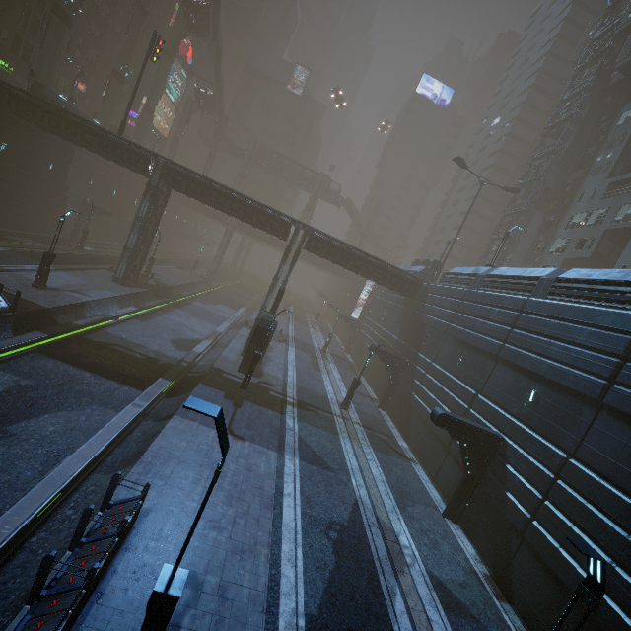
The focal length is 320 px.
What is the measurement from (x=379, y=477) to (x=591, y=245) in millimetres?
33077

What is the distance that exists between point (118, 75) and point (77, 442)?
167 feet

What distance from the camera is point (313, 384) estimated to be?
2623cm

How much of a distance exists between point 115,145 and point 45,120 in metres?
5.64

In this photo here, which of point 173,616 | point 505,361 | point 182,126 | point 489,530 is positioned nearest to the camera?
point 173,616

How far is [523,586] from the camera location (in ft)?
38.9

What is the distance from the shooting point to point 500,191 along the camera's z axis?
2392 inches

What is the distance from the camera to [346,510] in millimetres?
13023

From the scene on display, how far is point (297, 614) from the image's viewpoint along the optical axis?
827cm

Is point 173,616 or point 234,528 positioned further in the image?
point 234,528

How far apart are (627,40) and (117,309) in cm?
5803

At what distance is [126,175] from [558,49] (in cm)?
7629

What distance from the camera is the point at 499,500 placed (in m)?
14.0

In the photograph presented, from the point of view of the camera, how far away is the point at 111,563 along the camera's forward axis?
7562 mm

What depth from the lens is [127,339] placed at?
2184 cm

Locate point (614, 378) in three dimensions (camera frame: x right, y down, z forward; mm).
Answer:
(11144, 2332, 11750)

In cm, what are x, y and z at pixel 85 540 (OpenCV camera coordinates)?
(-541, 529, 741)

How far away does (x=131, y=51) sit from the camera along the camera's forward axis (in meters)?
42.8

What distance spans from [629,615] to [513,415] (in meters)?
7.62

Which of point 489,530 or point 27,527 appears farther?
point 489,530

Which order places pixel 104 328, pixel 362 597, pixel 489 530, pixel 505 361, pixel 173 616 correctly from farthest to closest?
pixel 104 328, pixel 505 361, pixel 489 530, pixel 362 597, pixel 173 616

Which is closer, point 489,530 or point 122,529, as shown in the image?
point 122,529

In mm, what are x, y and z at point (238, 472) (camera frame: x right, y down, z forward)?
(-3036, 6168, 12375)
